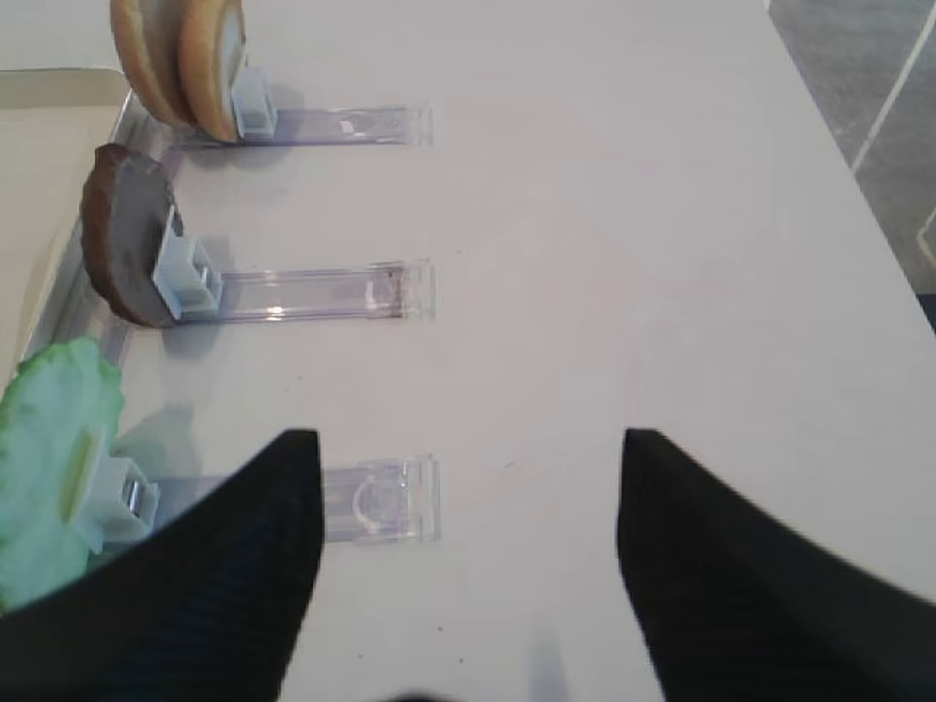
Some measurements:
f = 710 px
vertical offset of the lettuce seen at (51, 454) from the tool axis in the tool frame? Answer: Down 2.9 inches.
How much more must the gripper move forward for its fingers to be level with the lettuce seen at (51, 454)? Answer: 5.1 inches.
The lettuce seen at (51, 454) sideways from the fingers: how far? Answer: Left 6.1 inches.
